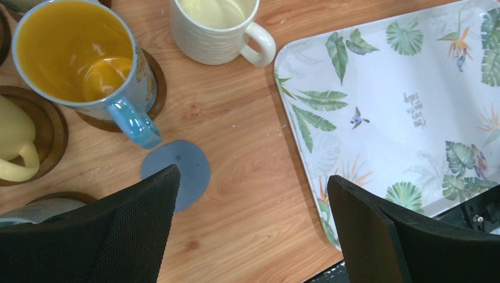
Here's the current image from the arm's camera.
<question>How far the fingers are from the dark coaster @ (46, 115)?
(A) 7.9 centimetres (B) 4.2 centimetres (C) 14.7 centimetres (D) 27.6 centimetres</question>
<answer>D</answer>
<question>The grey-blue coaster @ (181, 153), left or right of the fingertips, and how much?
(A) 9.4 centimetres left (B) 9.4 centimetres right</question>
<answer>A</answer>
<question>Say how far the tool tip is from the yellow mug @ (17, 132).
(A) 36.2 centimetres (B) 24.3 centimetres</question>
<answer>B</answer>
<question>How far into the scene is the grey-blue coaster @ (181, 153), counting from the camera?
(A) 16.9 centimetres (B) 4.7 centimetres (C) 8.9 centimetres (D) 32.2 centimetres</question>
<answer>D</answer>
